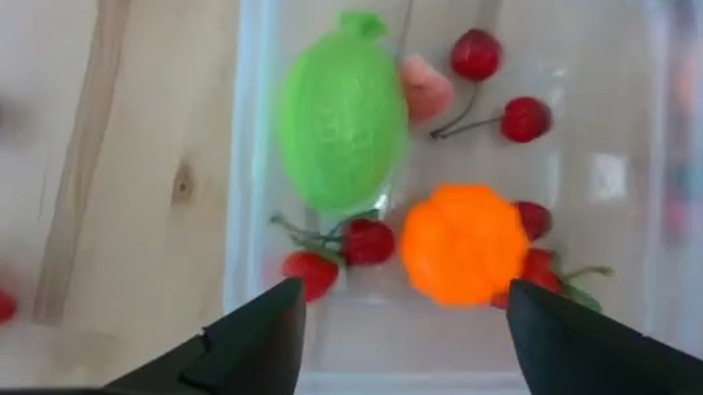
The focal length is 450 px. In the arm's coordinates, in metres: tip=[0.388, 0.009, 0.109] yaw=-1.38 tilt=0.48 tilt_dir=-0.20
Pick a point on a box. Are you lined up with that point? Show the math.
Box: at (260, 243)
Spot straight below the gripper: (349, 280)
Error right in the image ≈ -0.037 m
Error up in the image ≈ 0.015 m
Image right, in the arm's axes = (cos(yaw), sin(yaw)) = (cos(-1.38), sin(-1.38)) = (0.190, -0.982)
Image up, in the arm's axes = (-sin(yaw), cos(yaw)) = (0.982, 0.190)
Move = error right · image right + error up · image up = -0.037 · (0.190, -0.982) + 0.015 · (0.982, 0.190) = (0.008, 0.039) m
New position = tip + move = (0.388, 0.009) + (0.008, 0.039) = (0.396, 0.048) m
Length of the move = √(0.008² + 0.039²) = 0.040 m
Lined up (within 0.02 m)? 0.040 ≥ 0.02, so no
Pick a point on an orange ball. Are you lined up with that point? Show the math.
Orange ball: at (465, 243)
Spot straight below the gripper: (349, 280)
Error right in the image ≈ 0.040 m
Error up in the image ≈ 0.016 m
Image right, in the arm's axes = (cos(yaw), sin(yaw)) = (cos(-1.38), sin(-1.38)) = (0.190, -0.982)
Image up, in the arm's axes = (-sin(yaw), cos(yaw)) = (0.982, 0.190)
Move = error right · image right + error up · image up = 0.040 · (0.190, -0.982) + 0.016 · (0.982, 0.190) = (0.023, -0.036) m
New position = tip + move = (0.388, 0.009) + (0.023, -0.036) = (0.411, -0.027) m
Length of the move = √(0.023² + (-0.036)²) = 0.043 m
Lined up (within 0.02 m)? 0.043 ≥ 0.02, so no
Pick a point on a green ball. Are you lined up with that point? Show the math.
Green ball: at (341, 118)
Spot straight below the gripper: (349, 280)
Error right in the image ≈ -0.011 m
Error up in the image ≈ 0.058 m
Image right, in the arm's axes = (cos(yaw), sin(yaw)) = (cos(-1.38), sin(-1.38)) = (0.190, -0.982)
Image up, in the arm's axes = (-sin(yaw), cos(yaw)) = (0.982, 0.190)
Move = error right · image right + error up · image up = -0.011 · (0.190, -0.982) + 0.058 · (0.982, 0.190) = (0.055, 0.022) m
New position = tip + move = (0.388, 0.009) + (0.055, 0.022) = (0.443, 0.031) m
Length of the move = √(0.055² + 0.022²) = 0.059 m
Lined up (within 0.02 m)? 0.059 ≥ 0.02, so no
